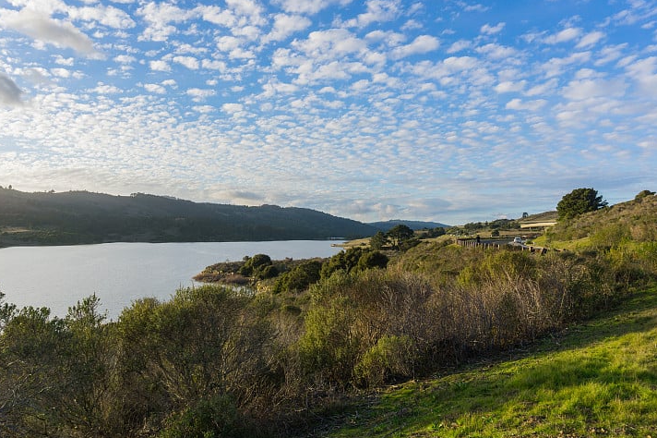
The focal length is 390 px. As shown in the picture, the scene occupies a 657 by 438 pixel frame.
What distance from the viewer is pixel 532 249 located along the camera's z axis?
27.7 metres

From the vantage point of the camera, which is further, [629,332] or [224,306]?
[629,332]

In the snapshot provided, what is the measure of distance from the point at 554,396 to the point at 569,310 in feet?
31.2

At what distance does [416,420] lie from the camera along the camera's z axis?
7.66 meters

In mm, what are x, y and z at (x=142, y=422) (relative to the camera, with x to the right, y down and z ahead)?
(-4263, 4667, 8787)

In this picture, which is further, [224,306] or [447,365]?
[447,365]

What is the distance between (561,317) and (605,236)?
16847 millimetres

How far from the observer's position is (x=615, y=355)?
8.80m

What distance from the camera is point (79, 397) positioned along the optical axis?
26.1ft

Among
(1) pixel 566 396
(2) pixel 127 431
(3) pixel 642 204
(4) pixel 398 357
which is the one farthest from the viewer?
(3) pixel 642 204

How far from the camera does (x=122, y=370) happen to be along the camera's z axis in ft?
28.7

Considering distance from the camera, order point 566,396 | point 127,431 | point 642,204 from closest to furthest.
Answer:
point 566,396
point 127,431
point 642,204

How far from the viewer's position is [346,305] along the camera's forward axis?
1315 cm

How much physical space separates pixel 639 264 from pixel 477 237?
26.5 meters

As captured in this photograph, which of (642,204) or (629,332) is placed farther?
(642,204)

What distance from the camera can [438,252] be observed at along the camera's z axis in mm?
37282

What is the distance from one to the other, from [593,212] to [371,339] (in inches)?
1946

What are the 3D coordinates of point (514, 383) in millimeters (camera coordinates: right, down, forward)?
(3854, 3411, 8250)

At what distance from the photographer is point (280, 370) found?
436 inches

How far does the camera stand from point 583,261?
1918 cm

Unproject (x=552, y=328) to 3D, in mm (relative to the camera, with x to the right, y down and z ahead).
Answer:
(7892, 3877, 14062)

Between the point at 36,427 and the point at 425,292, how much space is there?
1151 cm

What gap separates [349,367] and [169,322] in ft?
19.1
